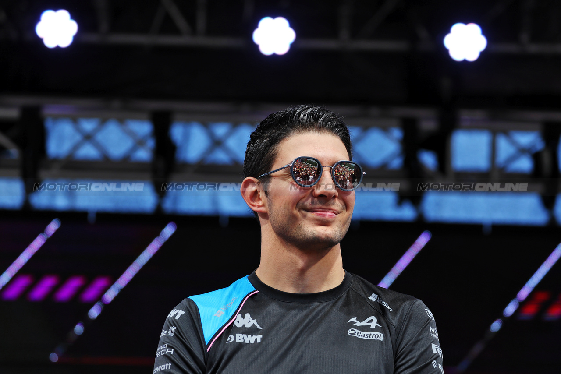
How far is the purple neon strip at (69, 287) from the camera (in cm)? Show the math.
Edges: (81, 275), (57, 301)
Real span ≈ 36.5 cm
Apparent span = √((81 − 57)² + (301 − 275)²) = 35 px
Focal length ≈ 1030 px
Distance = focal length × real span / apparent span = 1030 × 36.5 / 35 = 1074.1 cm
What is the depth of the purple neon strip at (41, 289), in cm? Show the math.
Edges: (55, 275), (31, 301)
Real span ≈ 36.3 cm
Apparent span = √((55 − 31)² + (301 − 275)²) = 35 px
Distance = focal length × real span / apparent span = 1030 × 36.3 / 35 = 1068.3 cm
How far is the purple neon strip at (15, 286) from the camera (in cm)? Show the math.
Edges: (28, 274), (4, 300)
Real span ≈ 36.3 cm
Apparent span = √((28 − 4)² + (300 − 274)²) = 35 px
Distance = focal length × real span / apparent span = 1030 × 36.3 / 35 = 1068.3 cm
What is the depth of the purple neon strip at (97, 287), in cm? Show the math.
Edges: (107, 276), (83, 302)
Real span ≈ 37.3 cm
Apparent span = √((107 − 83)² + (302 − 276)²) = 35 px
Distance = focal length × real span / apparent span = 1030 × 37.3 / 35 = 1097.7 cm
